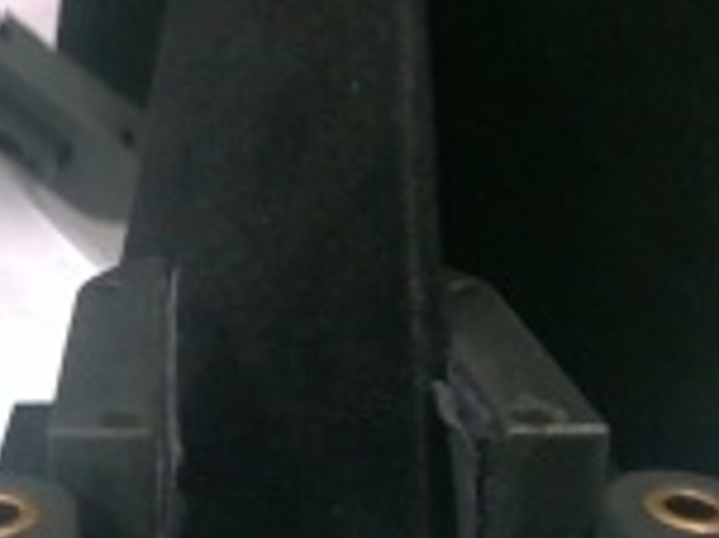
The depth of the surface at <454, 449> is 7.6 centimetres.
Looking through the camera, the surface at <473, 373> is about 7.8 centimetres away.
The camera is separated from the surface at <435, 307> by 8.3 centimetres.
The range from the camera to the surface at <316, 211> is 9.5 centimetres.
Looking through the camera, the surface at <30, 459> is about 7.8 centimetres away.
